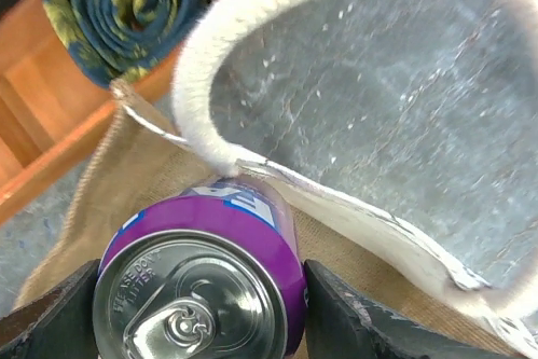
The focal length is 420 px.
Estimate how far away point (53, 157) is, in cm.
27.6
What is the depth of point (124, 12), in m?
0.273
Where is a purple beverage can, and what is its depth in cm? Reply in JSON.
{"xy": [199, 297], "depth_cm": 11.4}
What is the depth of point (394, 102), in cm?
29.4
